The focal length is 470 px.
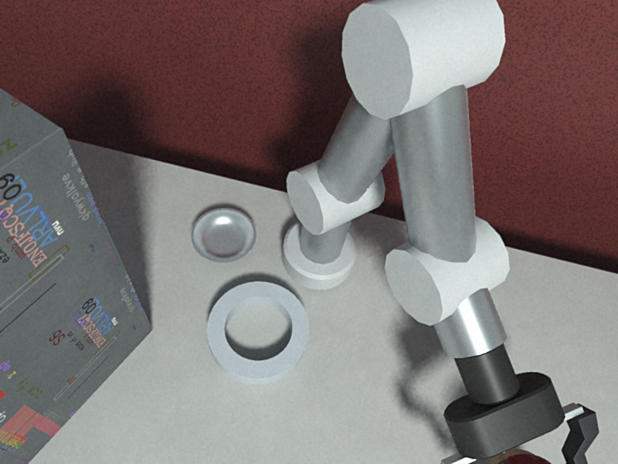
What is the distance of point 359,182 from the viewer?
421 millimetres

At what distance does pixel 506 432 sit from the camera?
14.98 inches

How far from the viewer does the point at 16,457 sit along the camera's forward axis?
430 mm

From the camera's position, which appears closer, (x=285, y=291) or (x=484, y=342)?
(x=484, y=342)

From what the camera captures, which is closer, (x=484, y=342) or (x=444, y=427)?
(x=484, y=342)

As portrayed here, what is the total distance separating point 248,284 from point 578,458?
1.186 ft

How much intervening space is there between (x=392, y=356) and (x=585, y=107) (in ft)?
1.319

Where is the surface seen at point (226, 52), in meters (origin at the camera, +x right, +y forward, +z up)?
(-0.114, 0.658, 0.250)

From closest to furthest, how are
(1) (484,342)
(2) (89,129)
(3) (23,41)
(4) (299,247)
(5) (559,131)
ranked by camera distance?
(1) (484,342) < (4) (299,247) < (5) (559,131) < (3) (23,41) < (2) (89,129)

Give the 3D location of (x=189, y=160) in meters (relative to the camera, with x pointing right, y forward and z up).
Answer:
(-0.220, 0.873, 0.132)

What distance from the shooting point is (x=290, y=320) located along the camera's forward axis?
0.545 m

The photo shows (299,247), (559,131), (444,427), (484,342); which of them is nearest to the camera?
(484,342)

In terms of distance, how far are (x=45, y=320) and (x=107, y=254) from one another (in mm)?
66

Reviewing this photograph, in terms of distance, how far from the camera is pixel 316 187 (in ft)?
1.471

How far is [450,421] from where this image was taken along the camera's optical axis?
39.3cm

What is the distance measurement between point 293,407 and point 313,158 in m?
0.423

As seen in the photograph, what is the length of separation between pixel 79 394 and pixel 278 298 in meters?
0.226

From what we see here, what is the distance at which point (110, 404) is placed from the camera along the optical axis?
1.616 ft

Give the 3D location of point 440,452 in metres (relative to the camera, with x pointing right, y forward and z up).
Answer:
(0.140, 0.504, -0.234)

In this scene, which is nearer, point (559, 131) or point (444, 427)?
point (444, 427)

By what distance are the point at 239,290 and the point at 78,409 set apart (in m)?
0.204

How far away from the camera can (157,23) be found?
0.645m

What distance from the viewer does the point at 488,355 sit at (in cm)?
38.5
